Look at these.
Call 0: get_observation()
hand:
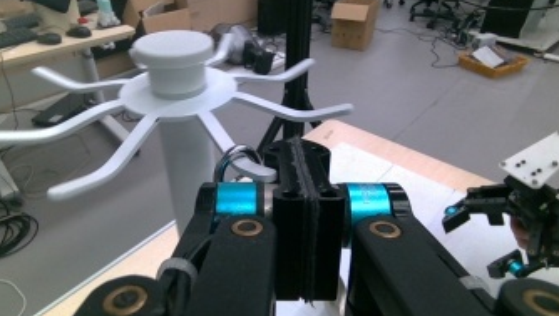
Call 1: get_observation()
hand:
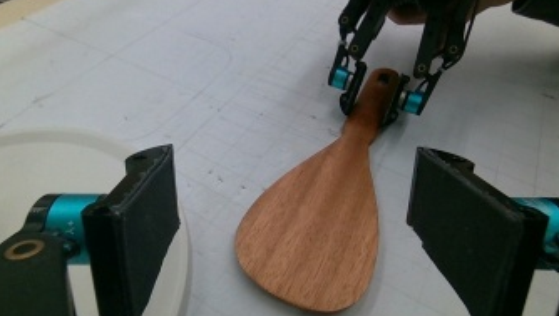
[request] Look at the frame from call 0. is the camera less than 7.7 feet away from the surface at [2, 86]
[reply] Yes
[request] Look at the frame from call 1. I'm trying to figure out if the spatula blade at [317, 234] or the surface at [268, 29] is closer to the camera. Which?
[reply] The spatula blade at [317, 234]
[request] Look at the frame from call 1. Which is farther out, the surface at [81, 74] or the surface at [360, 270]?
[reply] The surface at [81, 74]
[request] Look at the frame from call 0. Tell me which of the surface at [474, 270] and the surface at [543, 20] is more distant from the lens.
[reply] The surface at [543, 20]
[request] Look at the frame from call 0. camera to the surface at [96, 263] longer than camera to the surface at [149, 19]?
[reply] No
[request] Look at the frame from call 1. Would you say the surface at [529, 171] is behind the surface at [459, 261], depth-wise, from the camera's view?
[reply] Yes
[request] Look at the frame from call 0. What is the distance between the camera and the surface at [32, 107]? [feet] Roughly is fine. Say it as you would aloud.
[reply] Seven feet
